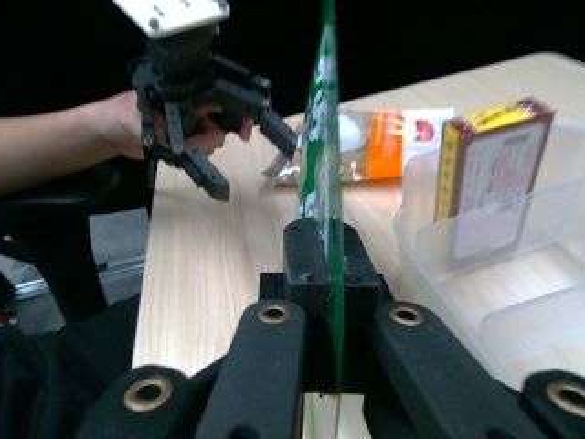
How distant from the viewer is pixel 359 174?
1.360 ft

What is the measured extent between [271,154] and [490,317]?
35.5 cm

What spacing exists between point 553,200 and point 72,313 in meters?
0.61

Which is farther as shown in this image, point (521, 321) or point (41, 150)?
point (41, 150)

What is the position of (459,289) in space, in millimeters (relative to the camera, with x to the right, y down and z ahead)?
(127, 54, 308)

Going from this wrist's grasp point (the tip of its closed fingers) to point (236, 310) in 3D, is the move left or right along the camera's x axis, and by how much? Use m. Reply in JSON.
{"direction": "left", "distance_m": 0.051}

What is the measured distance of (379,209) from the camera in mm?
395

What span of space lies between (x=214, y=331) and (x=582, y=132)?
30.5 cm

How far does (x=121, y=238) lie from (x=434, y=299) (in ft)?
4.75

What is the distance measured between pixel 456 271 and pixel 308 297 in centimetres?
27.0

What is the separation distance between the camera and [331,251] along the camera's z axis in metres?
0.08

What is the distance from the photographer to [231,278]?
35.6cm

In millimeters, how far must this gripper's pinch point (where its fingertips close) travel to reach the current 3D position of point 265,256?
262

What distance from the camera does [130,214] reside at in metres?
1.61

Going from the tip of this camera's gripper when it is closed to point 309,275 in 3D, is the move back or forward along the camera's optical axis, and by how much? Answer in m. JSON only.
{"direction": "back", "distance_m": 0.035}

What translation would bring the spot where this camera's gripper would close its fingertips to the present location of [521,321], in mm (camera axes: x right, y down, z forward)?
(123, 50, 112)

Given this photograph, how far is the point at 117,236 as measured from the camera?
59.49 inches

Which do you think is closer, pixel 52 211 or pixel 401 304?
pixel 401 304

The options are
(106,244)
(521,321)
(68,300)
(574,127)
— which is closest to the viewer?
(521,321)

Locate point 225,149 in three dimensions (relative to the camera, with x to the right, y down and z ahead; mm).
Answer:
(-92, -97, 547)

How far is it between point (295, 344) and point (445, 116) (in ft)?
1.60

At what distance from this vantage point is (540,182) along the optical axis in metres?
0.32

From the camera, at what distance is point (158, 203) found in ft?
1.54

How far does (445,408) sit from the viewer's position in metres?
0.05

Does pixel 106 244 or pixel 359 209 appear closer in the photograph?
pixel 359 209

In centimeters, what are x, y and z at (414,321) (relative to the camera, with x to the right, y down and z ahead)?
(2.1, 1.7, 6.8)

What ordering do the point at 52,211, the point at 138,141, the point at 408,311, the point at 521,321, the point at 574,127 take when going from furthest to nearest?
the point at 52,211 → the point at 138,141 → the point at 574,127 → the point at 521,321 → the point at 408,311
